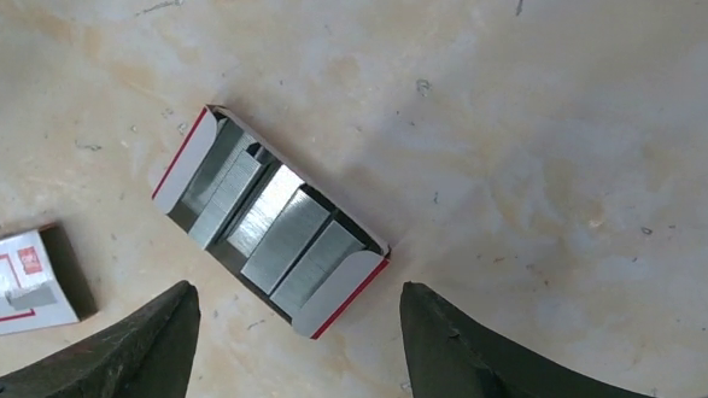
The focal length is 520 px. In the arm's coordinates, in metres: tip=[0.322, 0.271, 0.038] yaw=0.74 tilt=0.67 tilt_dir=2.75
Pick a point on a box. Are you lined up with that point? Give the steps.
Box: pixel (11, 280)
Spot straight below the gripper: (312, 279)
Offset right in the picture ~ -0.125 m
Offset up in the picture ~ -0.018 m
Picture right, in the arm's axes = (cos(yaw), sin(yaw)) = (cos(0.74), sin(0.74)) = (0.738, 0.674)
Picture up, in the arm's axes = (-sin(yaw), cos(yaw)) = (-0.674, 0.738)
Move = offset right * picture right + offset up * picture up = -0.125 * (0.738, 0.674) + (-0.018) * (-0.674, 0.738) = (-0.080, -0.098) m
Goal = tip + move = (0.322, 0.271) + (-0.080, -0.098) = (0.242, 0.173) m
Length of the move = sqrt((-0.080)**2 + (-0.098)**2) = 0.127 m
Lined up (within 0.02 m)? 0.127 >= 0.02, so no
